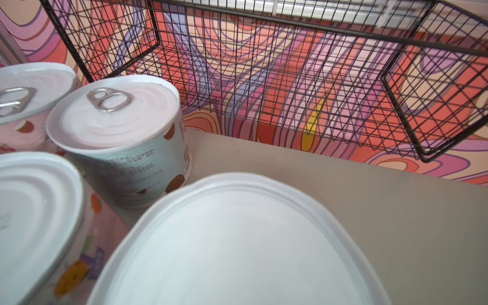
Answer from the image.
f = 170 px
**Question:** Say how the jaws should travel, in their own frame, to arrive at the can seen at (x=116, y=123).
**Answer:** Left by 2.8 inches / up by 2.2 inches / forward by 1.6 inches.

